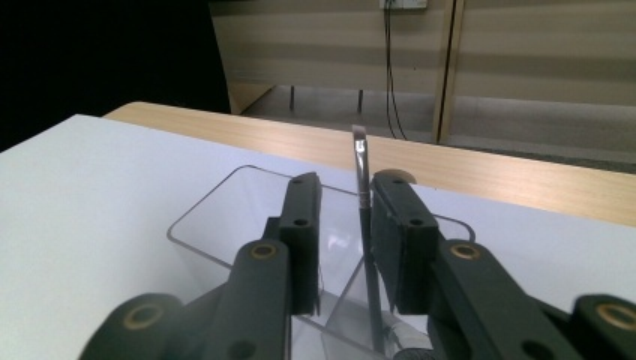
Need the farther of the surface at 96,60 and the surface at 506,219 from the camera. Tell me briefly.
The surface at 96,60 is deeper.
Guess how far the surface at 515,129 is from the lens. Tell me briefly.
Roughly 152cm from the viewpoint.
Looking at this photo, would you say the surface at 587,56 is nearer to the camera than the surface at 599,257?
no
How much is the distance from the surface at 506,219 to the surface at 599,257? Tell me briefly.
Straight line: 6cm.
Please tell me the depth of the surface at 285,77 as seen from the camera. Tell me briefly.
Close to 160cm.
